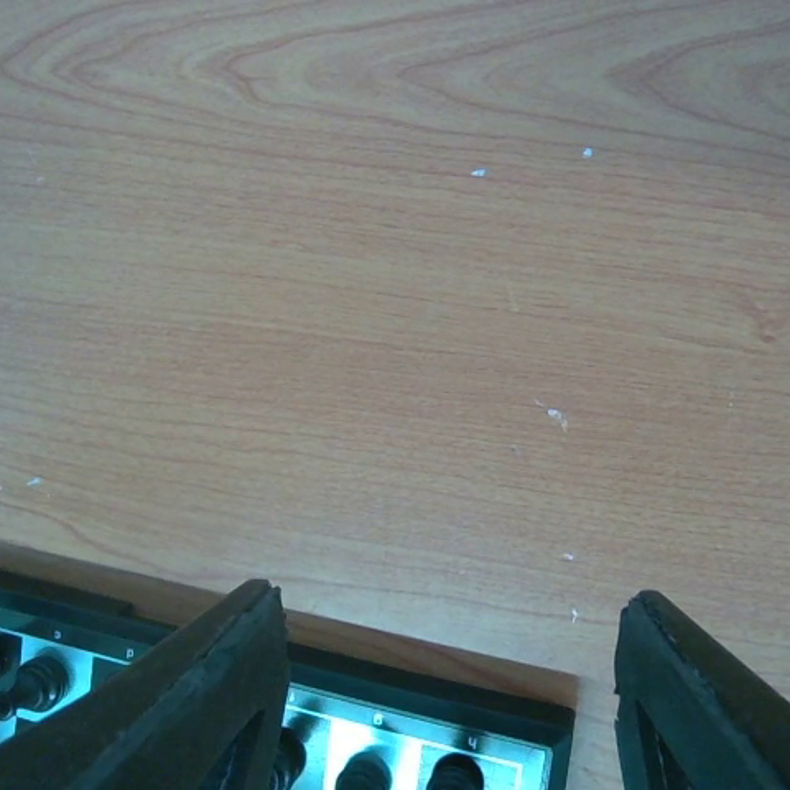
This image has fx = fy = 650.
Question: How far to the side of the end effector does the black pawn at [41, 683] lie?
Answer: Roughly 150 millimeters to the left for the black pawn at [41, 683].

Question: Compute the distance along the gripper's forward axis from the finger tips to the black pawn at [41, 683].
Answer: About 89 millimeters.

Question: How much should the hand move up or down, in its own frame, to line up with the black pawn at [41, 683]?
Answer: The gripper's vertical error to the black pawn at [41, 683], expressed in its own frame, is 123 millimeters down.

